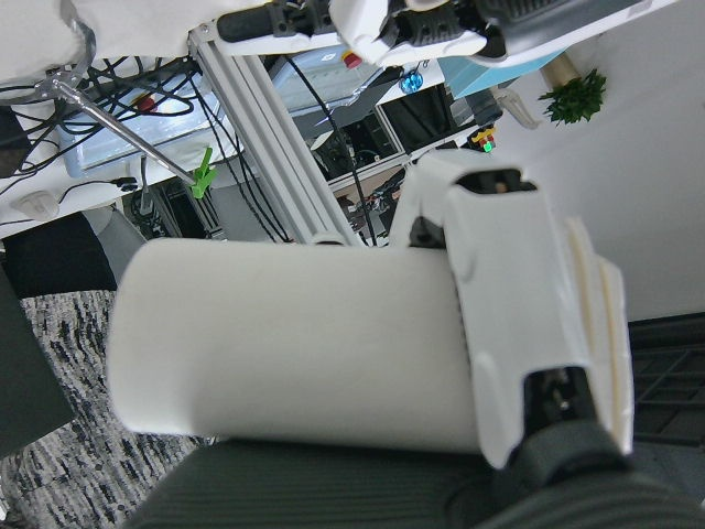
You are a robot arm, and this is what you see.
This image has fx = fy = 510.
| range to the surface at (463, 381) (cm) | 10.1 |
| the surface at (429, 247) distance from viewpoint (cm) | 12.0 |
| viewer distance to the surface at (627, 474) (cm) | 7.7 |
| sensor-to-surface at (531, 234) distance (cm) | 9.4 |
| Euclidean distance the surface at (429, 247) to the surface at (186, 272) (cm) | 5.5 |
